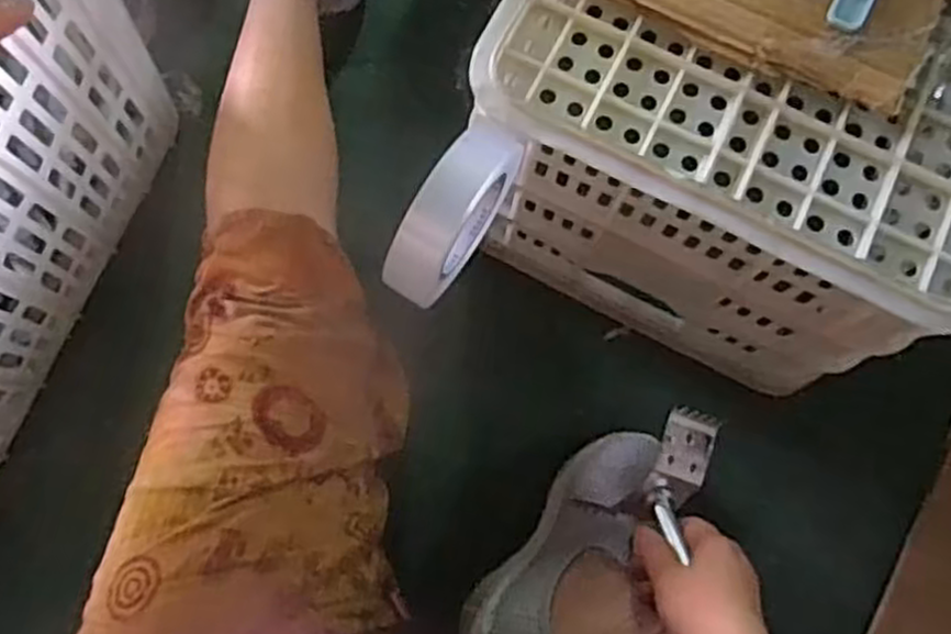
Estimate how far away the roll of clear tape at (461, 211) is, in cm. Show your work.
Endpoints: (503, 130), (400, 295)
True size: about 12.6 cm
Size in pixels = sqrt((503 - 400)^2 + (295 - 130)^2) = 195 px
Focal length: about 840 px
Depth = focal length * true size / size in pixels = 840 * 12.6 / 195 = 54.3 cm
